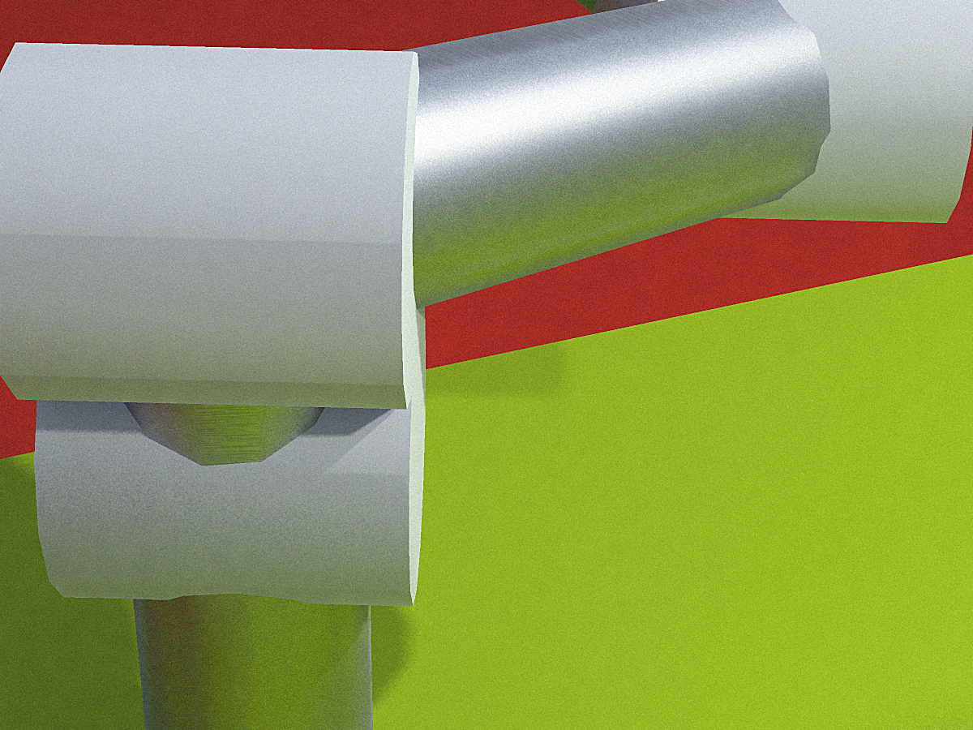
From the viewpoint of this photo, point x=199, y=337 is 21.0 inches away.
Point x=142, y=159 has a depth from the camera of 20.6 inches.
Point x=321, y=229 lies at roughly 20.5 inches from the camera.
